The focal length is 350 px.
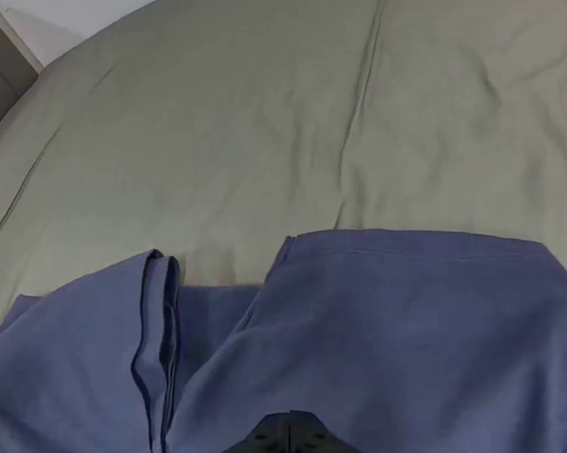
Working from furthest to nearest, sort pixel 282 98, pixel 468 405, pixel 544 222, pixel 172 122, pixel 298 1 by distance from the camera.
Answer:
pixel 298 1
pixel 172 122
pixel 282 98
pixel 544 222
pixel 468 405

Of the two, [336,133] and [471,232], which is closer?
[471,232]

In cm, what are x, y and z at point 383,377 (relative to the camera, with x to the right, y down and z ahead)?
(4.6, 6.8, 14.2)

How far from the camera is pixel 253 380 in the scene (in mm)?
161

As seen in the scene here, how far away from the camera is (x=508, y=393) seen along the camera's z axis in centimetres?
11.8

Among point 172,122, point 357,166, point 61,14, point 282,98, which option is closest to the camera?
point 357,166

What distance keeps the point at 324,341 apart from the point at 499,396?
3.45 inches

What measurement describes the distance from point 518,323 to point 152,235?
258mm

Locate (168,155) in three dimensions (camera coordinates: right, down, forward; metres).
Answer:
(-0.112, -0.072, 0.327)

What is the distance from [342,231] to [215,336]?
9.7cm

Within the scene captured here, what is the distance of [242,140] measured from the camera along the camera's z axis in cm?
30.2

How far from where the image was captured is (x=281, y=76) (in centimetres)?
34.7

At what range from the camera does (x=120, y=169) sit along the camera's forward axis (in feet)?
1.130

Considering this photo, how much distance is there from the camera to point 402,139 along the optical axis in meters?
0.249

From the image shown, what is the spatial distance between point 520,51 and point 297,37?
0.852ft

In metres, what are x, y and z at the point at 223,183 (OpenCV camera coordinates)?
(-0.048, -0.036, 0.276)

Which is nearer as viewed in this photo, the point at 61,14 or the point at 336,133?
the point at 336,133

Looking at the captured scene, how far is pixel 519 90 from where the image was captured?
0.819 feet

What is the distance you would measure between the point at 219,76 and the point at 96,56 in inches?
21.33

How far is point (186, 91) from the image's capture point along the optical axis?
39.5cm

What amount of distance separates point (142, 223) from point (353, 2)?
16.40 inches

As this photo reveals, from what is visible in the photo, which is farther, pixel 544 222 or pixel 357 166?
pixel 357 166

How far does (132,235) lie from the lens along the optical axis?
0.912 ft
